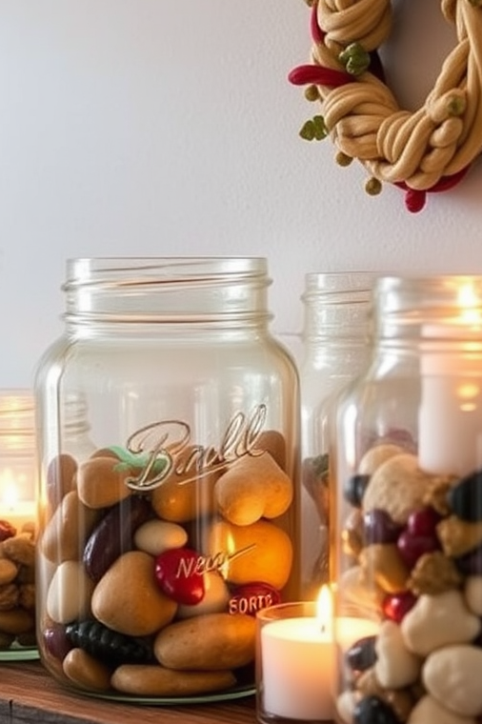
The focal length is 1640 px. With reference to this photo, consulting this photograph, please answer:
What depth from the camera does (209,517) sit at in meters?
0.87

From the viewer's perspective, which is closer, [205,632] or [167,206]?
[205,632]

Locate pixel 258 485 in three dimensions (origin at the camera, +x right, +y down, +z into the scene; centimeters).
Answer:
(1, 7, 87)

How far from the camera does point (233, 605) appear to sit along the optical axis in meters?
0.87

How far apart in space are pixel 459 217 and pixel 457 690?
33 cm

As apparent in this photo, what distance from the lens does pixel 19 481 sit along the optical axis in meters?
1.05

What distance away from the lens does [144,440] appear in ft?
2.93

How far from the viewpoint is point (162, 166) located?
42.5 inches

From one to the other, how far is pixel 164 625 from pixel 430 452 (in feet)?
0.67

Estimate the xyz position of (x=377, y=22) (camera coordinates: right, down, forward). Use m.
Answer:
(0.08, -0.19, 0.93)

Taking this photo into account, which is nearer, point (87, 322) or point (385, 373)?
point (385, 373)

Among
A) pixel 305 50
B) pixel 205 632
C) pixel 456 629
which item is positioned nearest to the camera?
pixel 456 629

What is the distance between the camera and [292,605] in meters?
0.84

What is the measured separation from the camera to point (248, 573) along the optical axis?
876mm

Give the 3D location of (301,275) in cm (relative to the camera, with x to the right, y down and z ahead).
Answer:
(4, -5, 101)

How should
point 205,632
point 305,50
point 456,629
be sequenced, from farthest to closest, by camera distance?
point 305,50
point 205,632
point 456,629

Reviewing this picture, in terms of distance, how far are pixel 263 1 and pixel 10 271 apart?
28cm

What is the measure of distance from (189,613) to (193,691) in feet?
0.13

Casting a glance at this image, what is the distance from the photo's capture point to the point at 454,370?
735mm

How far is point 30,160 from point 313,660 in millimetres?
488

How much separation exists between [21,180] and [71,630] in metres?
0.40

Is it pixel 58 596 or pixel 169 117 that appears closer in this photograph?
pixel 58 596

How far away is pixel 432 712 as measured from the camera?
0.70 meters
